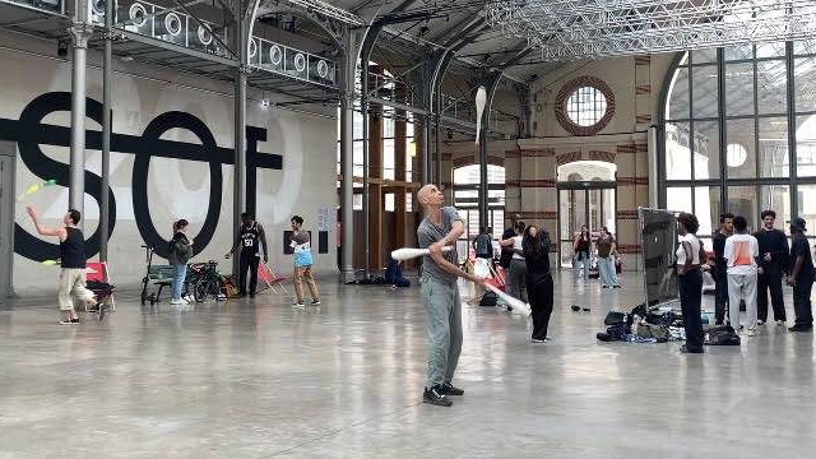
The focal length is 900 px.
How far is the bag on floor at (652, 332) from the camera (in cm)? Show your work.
Edges: (635, 329), (668, 334)
Actual size ~ 38.6 cm
Size in pixels = sqrt((668 - 635)**2 + (334 - 329)**2) = 33 px
Distance = focal length * actual size / size in pixels = 900 * 38.6 / 33 = 1052.7 cm
